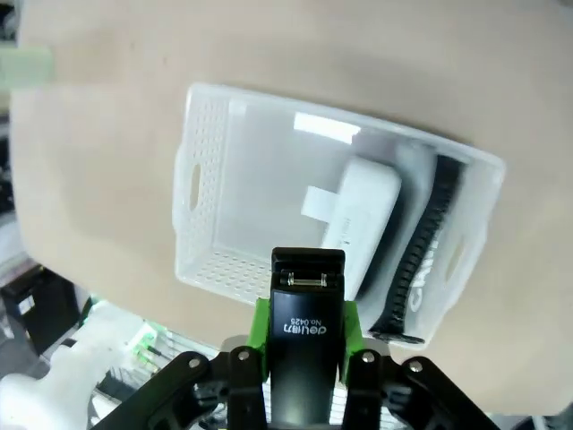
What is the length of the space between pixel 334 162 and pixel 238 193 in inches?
4.87

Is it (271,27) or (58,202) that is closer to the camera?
(271,27)

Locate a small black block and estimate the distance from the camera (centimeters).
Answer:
[306,300], 11.8 centimeters

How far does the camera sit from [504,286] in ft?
1.039

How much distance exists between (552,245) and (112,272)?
66.4 centimetres

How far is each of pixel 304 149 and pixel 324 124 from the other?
3.4 cm

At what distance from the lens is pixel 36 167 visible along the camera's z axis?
0.510 m

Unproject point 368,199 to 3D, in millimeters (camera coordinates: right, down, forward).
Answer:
(76, -23, 279)

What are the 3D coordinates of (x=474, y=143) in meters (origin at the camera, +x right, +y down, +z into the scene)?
(0.194, -0.082, 0.282)

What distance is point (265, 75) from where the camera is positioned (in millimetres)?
332

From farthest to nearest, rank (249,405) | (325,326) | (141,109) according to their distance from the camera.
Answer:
(141,109)
(325,326)
(249,405)

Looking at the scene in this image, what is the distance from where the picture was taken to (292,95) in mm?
331

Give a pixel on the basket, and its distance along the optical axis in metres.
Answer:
(201,179), 0.362 metres

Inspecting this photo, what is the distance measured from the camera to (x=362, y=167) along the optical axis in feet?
0.945

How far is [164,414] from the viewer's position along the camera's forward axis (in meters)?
0.082

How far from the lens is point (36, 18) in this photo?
38.7 centimetres

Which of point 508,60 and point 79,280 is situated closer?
point 508,60

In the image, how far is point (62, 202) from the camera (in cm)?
51.3

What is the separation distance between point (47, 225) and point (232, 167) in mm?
463

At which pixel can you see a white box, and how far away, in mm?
(363, 216), 284 mm
